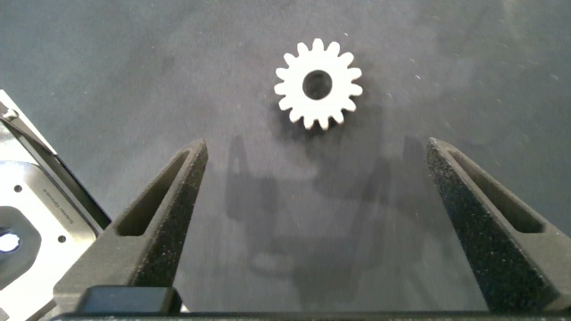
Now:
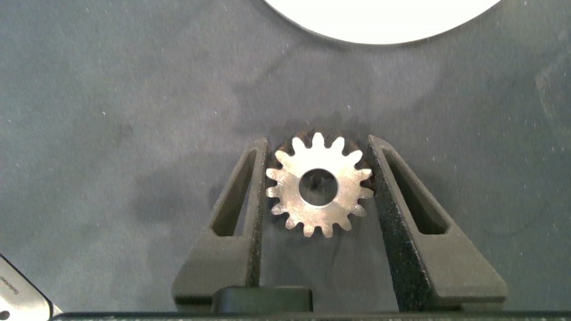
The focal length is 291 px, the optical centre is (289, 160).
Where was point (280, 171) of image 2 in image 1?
[287, 71]
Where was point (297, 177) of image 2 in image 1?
[301, 77]
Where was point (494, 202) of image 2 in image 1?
[472, 115]
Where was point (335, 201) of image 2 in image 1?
[330, 96]
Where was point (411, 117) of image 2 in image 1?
[398, 41]
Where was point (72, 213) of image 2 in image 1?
[124, 132]
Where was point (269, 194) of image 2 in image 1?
[278, 92]
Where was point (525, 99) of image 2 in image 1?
[495, 22]
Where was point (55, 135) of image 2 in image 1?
[116, 67]
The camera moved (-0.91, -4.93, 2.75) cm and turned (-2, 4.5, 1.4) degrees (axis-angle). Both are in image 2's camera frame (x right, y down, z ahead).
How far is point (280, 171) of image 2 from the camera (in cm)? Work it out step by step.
Same point in image 1: (287, 71)
Lens distortion: small
Corrected for the turn = (287, 71) rotated by (2, -4.5, -1.4) degrees = (262, 60)
Disparity in y = 60 − 171 = -111 px
Pixels from centre = 60 − 160 = -100 px
Depth = (focal length × move down − pixels from centre × move ahead) / disparity = (291 × (-4.93) − (-100) × 2.75) / (-111) = (-1434.63 − (-275)) / (-111) = -1159.63 / (-111) = 10.4 cm
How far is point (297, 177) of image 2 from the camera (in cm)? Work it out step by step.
Same point in image 1: (301, 77)
Lens distortion: small
Corrected for the turn = (301, 77) rotated by (2, -4.5, -1.4) degrees = (276, 66)
Disparity in y = 66 − 177 = -111 px
Pixels from centre = 66 − 160 = -94 px
Depth = (focal length × move down − pixels from centre × move ahead) / disparity = (291 × (-4.93) − (-94) × 2.75) / (-111) = (-1434.63 − (-258.5)) / (-111) = -1176.13 / (-111) = 10.6 cm
